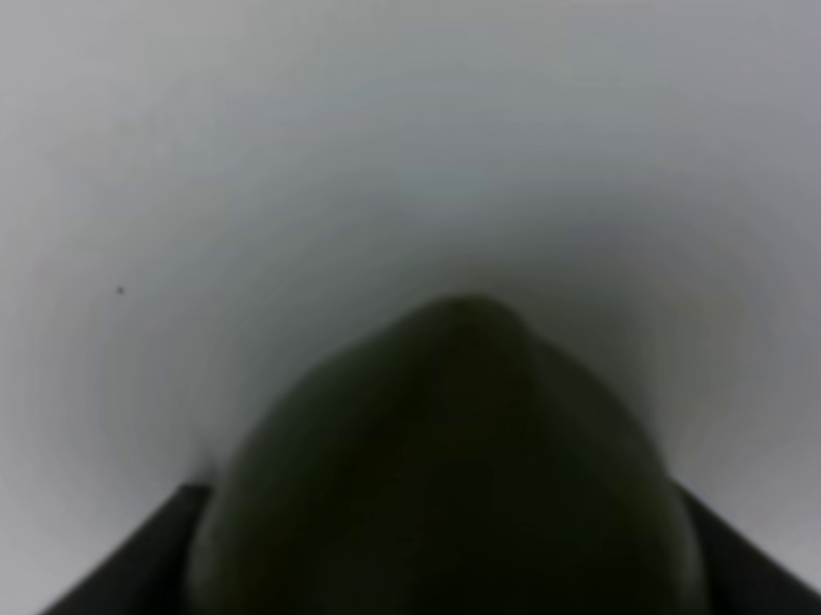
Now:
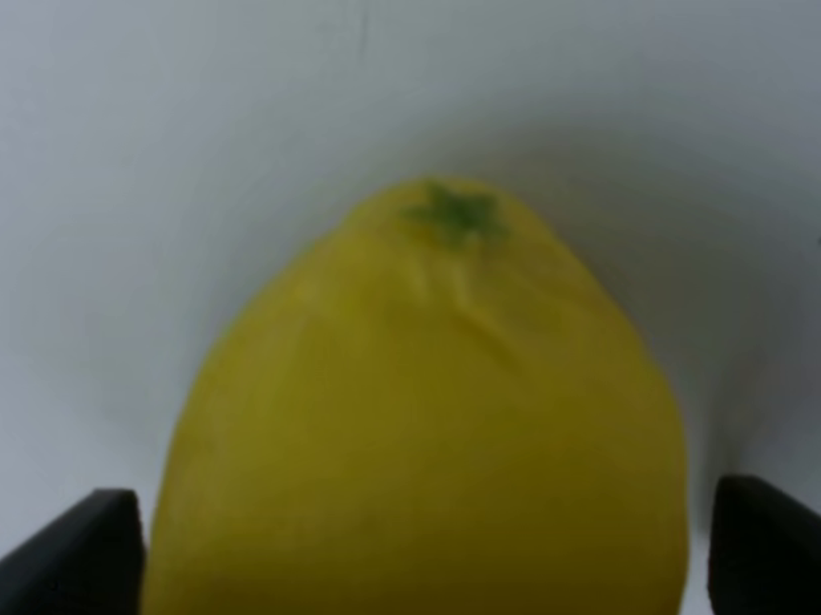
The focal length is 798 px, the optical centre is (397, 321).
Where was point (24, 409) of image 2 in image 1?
out of view
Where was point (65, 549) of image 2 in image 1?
on the gripper
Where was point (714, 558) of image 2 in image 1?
on the gripper
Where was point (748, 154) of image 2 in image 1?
out of view
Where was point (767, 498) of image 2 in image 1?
on the gripper
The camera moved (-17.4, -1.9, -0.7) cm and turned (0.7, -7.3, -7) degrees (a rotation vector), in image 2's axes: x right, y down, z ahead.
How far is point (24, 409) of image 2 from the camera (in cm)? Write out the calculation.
Same point in image 1: out of view, so can't triangulate
Depth by eye ≈ 14.0 cm
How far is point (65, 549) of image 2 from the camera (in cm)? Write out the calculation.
Same point in image 1: it moves with the camera, so can't triangulate
Depth by eye ≈ 9.7 cm
